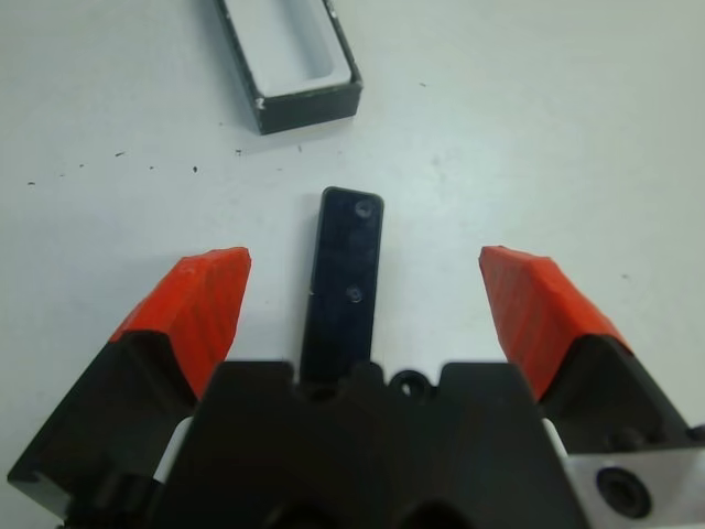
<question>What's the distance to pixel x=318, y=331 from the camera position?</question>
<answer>129 mm</answer>
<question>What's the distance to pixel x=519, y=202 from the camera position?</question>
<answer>177 mm</answer>
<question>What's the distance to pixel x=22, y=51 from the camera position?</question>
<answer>138 mm</answer>
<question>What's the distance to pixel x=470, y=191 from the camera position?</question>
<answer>172 mm</answer>
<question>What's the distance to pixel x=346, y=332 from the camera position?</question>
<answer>130 mm</answer>
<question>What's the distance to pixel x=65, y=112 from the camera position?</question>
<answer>138 mm</answer>
